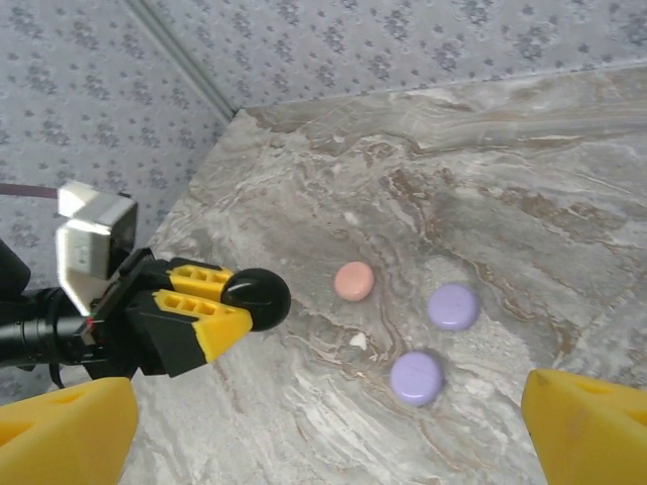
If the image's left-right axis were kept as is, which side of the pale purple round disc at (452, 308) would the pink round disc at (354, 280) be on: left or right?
left

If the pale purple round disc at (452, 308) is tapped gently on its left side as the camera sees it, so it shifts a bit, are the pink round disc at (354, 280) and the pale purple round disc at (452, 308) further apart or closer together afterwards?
further apart

